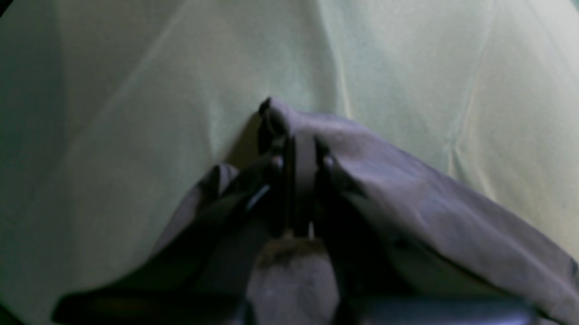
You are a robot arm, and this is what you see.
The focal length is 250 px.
- the table cloth @ (136, 113) to pixel (401, 153) dist: 193 mm
- pixel (443, 71) camera distance: 224 mm
- the table cloth @ (136, 113) camera range: 155 mm
- nearest to cam (pixel (555, 128)|pixel (477, 173)): pixel (477, 173)
